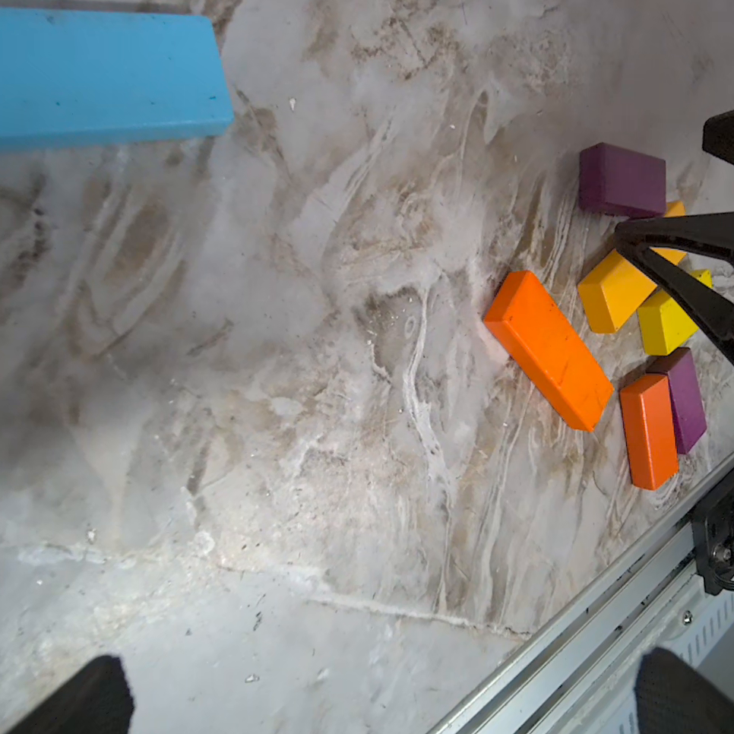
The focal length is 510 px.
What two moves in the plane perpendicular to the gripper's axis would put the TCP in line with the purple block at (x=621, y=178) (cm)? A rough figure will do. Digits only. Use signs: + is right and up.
13, 6
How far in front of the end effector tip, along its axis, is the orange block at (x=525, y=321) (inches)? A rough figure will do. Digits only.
6
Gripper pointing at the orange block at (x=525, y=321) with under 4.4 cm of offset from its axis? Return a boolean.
false
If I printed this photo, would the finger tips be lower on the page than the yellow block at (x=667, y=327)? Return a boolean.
true
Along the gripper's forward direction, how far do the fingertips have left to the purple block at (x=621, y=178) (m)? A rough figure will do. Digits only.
0.22
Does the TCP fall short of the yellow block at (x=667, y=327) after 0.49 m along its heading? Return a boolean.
false
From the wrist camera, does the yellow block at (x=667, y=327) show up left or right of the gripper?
right
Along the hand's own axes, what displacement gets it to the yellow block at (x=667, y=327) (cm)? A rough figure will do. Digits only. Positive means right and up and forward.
17, -2, 23
